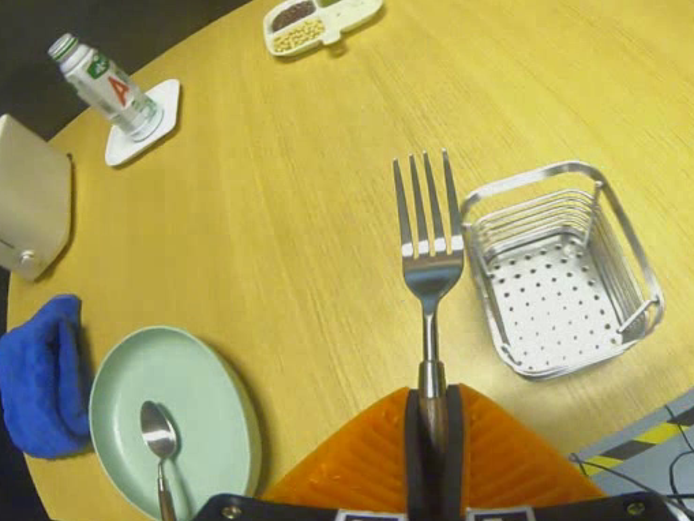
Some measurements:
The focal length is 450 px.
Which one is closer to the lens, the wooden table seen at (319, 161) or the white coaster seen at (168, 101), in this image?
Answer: The wooden table
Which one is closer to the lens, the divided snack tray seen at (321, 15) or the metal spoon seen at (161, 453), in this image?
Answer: The metal spoon
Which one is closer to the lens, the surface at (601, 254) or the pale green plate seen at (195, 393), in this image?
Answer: The surface at (601, 254)
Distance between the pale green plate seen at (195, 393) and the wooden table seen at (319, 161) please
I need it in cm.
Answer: About 25.4 cm
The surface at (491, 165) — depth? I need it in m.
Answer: About 0.320 m
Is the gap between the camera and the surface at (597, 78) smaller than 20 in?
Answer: Yes
